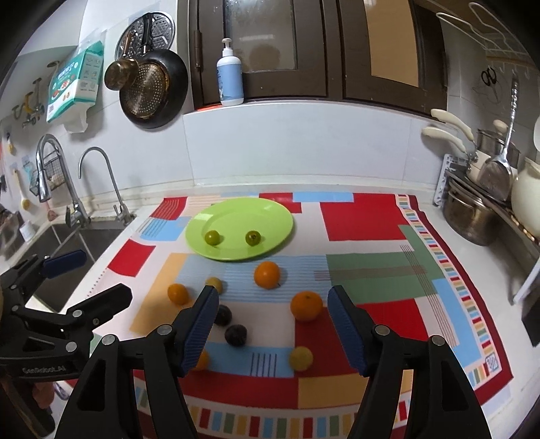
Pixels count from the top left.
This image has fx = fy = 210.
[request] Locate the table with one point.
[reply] column 435, row 209
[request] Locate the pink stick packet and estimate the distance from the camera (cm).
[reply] no pink stick packet in this image
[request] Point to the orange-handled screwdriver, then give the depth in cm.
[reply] not in the image
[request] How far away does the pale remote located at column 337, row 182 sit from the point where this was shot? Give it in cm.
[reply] not in the image
